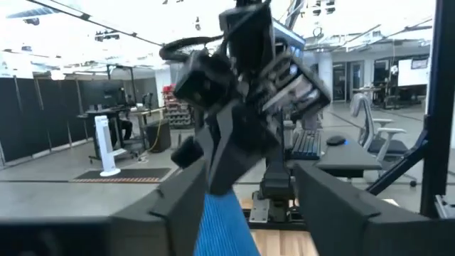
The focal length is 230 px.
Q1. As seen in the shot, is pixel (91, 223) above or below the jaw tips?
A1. below

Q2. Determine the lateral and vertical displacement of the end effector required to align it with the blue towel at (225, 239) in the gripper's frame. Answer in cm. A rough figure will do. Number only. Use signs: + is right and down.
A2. (-1, 6)

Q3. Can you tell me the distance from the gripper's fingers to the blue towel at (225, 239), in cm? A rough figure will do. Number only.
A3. 7

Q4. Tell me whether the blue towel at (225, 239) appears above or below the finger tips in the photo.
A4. below

